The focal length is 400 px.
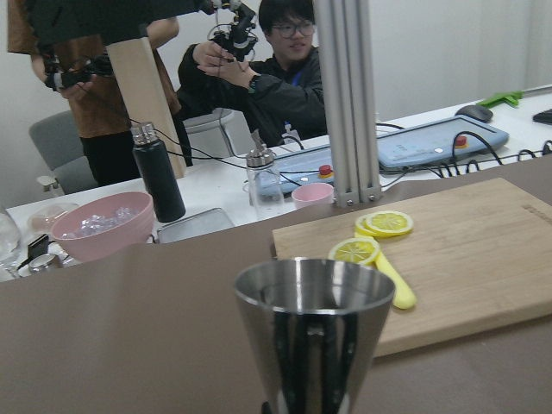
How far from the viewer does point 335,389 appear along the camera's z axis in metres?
0.18

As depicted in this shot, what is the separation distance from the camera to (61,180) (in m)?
2.08

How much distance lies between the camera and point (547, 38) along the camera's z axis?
2082mm

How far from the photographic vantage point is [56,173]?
209.3cm

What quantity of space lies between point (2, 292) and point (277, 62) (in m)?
1.22

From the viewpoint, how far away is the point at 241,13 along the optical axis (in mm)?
1086

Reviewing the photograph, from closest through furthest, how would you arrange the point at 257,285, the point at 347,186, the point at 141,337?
the point at 257,285 < the point at 141,337 < the point at 347,186

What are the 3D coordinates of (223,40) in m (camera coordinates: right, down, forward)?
(-0.152, -0.486, 1.158)

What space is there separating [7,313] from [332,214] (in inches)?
18.19

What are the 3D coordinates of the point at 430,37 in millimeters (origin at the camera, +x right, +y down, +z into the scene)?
(950, -1059, 2465)

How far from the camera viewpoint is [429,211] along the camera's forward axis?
1.689 ft

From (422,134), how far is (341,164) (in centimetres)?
56.0

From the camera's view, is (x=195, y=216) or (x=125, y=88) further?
(x=125, y=88)

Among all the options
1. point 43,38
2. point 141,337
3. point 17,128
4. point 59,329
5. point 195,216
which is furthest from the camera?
point 17,128

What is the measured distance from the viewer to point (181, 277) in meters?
0.53

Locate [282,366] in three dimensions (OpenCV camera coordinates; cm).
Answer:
(0.3, 7.0, 17.9)

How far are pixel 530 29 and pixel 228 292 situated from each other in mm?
2459

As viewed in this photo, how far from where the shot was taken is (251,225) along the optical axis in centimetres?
61.3

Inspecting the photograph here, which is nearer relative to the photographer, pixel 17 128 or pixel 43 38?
pixel 43 38

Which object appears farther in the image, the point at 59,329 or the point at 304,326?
the point at 59,329

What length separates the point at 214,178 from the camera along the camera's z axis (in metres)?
1.16

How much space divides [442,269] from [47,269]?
69.2 cm

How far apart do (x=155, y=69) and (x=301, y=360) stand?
1101mm
